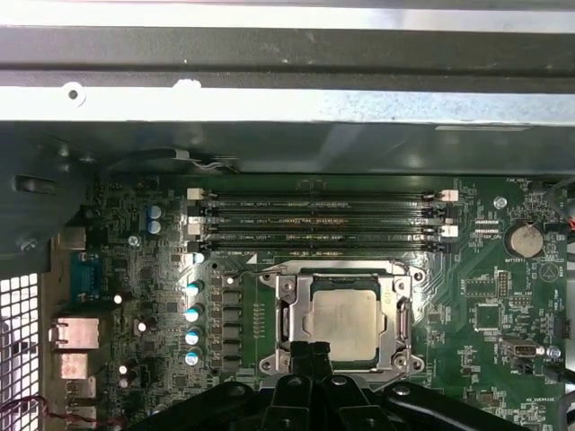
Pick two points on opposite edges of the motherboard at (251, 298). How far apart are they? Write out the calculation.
Physical size ~ 30.4 cm
Edges: (71, 295), (565, 304)
Size in pixels = sqrt((565 - 71)**2 + (304 - 295)**2) = 494 px
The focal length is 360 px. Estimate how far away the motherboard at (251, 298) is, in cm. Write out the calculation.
Depth = focal length * physical size / size in pixels = 360 * 30.4 / 494 = 22.2 cm
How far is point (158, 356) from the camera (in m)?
0.219
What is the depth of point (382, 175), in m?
0.215
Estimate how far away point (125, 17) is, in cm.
6.9
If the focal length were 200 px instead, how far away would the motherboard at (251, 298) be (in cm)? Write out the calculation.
Depth = focal length * physical size / size in pixels = 200 * 30.4 / 494 = 12.3 cm
